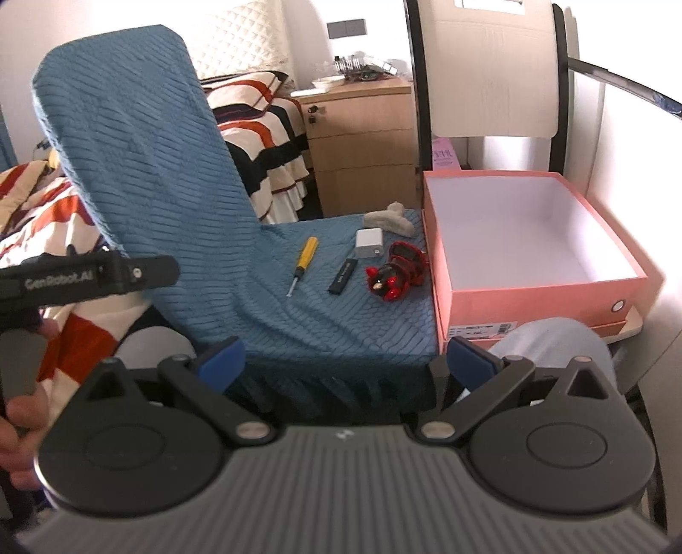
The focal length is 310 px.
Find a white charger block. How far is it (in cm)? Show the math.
Position in the image: (368, 239)
Endpoints: (356, 243), (382, 242)
Span in the image = √((382 − 356)² + (243 − 242)²) = 26 px
True span ≈ 4.9 cm
Depth = focal length × true span ÷ span in the image = 310 × 4.9 ÷ 26 = 58.4 cm
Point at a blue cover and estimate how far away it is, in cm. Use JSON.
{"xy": [124, 112], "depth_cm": 34.2}
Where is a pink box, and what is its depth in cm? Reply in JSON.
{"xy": [519, 251], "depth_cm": 53.5}
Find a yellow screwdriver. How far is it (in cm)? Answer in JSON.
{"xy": [311, 245], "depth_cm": 62.8}
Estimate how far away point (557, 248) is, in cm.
52.0
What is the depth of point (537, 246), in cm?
53.5
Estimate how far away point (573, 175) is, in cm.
53.7
